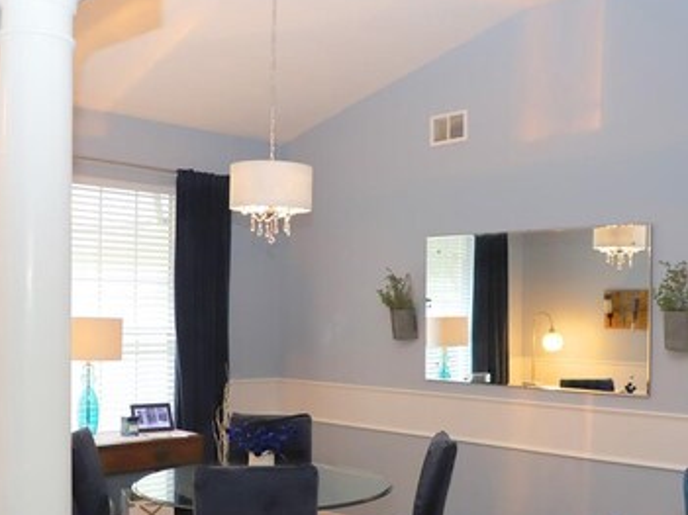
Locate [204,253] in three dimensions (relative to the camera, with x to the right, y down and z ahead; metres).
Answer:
(-0.97, -0.02, 6.08)

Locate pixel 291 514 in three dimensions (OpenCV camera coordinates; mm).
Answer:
(-200, 969, 3250)

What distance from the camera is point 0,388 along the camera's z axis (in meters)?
1.75

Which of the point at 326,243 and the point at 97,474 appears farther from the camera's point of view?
the point at 326,243

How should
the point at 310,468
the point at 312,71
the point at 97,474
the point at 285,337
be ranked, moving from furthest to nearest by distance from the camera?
the point at 285,337 → the point at 312,71 → the point at 97,474 → the point at 310,468

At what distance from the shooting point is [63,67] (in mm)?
1844

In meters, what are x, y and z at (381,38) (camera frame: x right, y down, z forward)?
(0.22, -1.31, 5.30)

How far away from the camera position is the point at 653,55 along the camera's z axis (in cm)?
462

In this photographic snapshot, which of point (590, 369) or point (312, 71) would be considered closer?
point (590, 369)

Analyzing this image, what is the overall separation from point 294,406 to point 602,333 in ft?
8.64

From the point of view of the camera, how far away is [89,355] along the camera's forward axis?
495 centimetres

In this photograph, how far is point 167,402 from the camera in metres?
5.92

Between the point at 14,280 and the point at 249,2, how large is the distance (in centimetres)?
328

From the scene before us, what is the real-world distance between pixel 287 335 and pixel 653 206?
302 cm

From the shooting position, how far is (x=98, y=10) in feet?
14.3

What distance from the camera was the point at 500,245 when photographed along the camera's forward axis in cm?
523

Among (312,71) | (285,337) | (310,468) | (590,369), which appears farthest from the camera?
(285,337)

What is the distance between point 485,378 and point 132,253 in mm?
2453

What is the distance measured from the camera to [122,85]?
543 centimetres

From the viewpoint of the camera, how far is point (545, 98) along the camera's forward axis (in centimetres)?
506

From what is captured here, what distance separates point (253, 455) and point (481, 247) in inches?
76.3

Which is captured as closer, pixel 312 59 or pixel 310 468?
pixel 310 468

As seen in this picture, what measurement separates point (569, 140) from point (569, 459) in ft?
5.85
